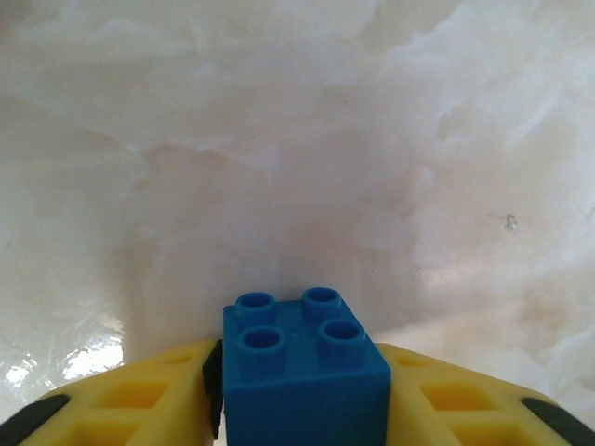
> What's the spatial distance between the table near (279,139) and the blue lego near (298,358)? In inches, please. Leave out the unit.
1.9
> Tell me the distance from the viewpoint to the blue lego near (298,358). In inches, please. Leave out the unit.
2.9
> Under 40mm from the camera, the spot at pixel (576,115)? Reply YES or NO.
NO
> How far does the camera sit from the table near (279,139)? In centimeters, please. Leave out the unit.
8.5
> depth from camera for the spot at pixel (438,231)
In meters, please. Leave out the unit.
0.101
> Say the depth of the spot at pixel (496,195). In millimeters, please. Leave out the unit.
102
